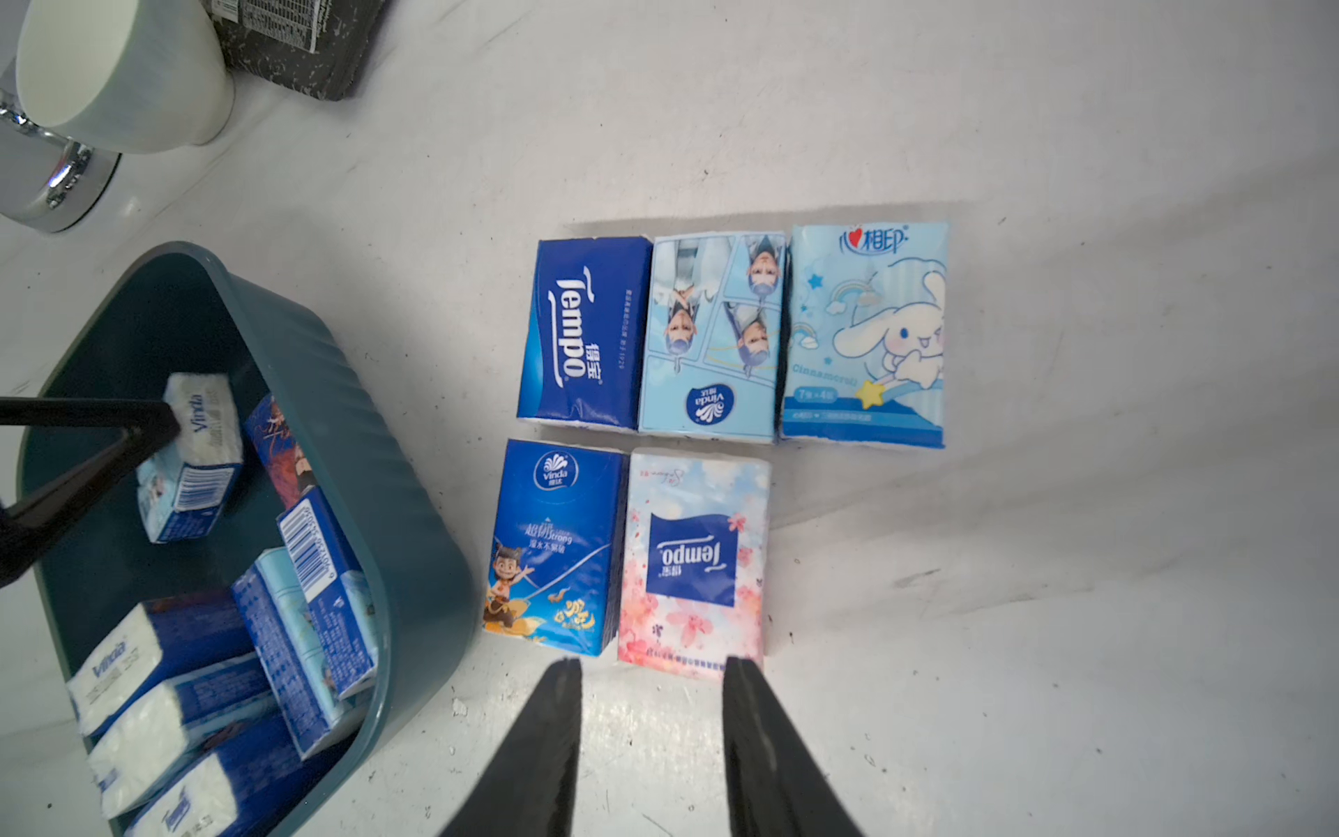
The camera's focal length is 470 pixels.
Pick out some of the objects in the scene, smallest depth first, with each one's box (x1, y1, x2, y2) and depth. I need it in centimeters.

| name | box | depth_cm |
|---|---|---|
| blue tissue pack | [781, 223, 948, 448] | 15.7 |
| blue tissue pack | [126, 715, 342, 837] | 16.3 |
| pink floral tissue pack | [619, 448, 771, 679] | 17.1 |
| blue tissue pack | [88, 652, 277, 819] | 17.1 |
| blue tissue pack | [638, 232, 787, 444] | 17.4 |
| blue tissue pack | [67, 589, 252, 736] | 17.9 |
| blue tissue pack | [278, 487, 379, 698] | 18.0 |
| blue tissue pack | [483, 439, 628, 656] | 18.4 |
| blue tissue pack | [517, 237, 651, 431] | 18.8 |
| blue tissue pack | [233, 549, 370, 758] | 19.0 |
| blue tissue pack | [245, 393, 316, 509] | 22.9 |
| dark teal plastic bin | [19, 242, 478, 837] | 24.4 |

